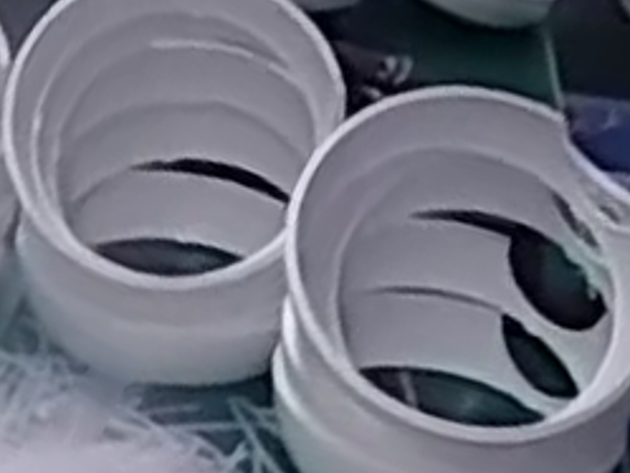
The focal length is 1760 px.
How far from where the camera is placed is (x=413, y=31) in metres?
0.94

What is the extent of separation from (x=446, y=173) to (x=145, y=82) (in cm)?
13.2

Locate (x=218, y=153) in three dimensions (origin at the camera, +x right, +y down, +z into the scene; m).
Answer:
(-0.038, -0.033, 0.690)

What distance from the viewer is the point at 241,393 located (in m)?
0.62

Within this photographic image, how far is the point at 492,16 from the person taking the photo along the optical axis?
3.080 feet

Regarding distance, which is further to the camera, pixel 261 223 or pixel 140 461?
pixel 261 223

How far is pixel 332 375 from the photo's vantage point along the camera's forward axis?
544 mm

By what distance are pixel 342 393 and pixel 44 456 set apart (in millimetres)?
103

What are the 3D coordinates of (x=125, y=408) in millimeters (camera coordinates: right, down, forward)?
(-65, 59, 604)

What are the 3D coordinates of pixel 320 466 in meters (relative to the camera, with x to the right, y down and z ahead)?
(0.001, 0.075, 0.579)

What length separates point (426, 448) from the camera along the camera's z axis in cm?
54.6

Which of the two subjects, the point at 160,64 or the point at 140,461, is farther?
the point at 160,64

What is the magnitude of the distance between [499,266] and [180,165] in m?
0.14

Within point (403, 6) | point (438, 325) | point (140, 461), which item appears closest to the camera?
point (140, 461)

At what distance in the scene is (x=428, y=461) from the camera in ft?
1.80

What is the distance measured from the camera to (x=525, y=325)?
0.64 meters

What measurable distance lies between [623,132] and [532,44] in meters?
0.30

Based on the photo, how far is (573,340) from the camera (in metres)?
0.63

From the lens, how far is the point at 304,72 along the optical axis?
64.6 cm

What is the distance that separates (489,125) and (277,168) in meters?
0.13

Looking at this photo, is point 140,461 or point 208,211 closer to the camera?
point 140,461

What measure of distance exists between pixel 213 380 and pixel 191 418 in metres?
0.03

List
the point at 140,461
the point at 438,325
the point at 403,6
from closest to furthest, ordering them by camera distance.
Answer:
the point at 140,461 → the point at 438,325 → the point at 403,6
